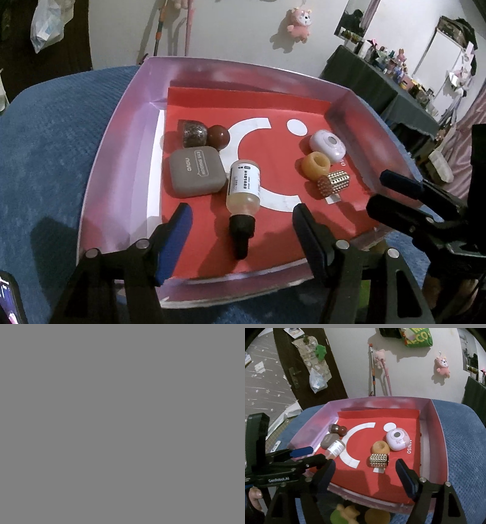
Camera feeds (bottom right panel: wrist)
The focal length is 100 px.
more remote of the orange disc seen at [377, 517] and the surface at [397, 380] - The surface at [397, 380].
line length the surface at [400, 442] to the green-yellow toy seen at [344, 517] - 15.9 cm.
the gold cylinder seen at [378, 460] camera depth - 15.6 cm.
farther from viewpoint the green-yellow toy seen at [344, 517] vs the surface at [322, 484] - The green-yellow toy seen at [344, 517].
